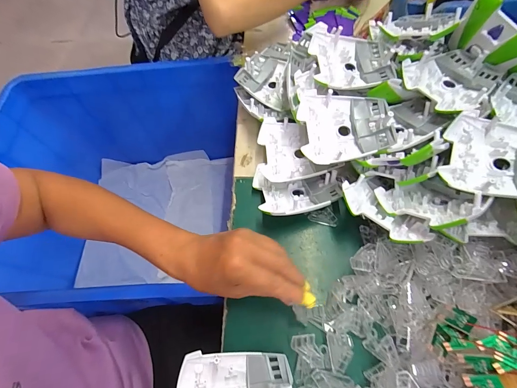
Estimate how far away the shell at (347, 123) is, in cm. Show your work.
Edge pixels: (297, 118), (394, 118)
Actual size ≈ 11.9 cm
Apparent size = 394 - 297 = 97 px
Focal length ≈ 270 px
Depth = focal length * actual size / apparent size = 270 * 11.9 / 97 = 33.1 cm
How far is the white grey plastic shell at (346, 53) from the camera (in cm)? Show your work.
Edge pixels: (308, 48), (396, 78)
Actual size ≈ 12.6 cm
Apparent size = sqrt((396 - 308)^2 + (78 - 48)^2) = 93 px
Depth = focal length * actual size / apparent size = 270 * 12.6 / 93 = 36.6 cm
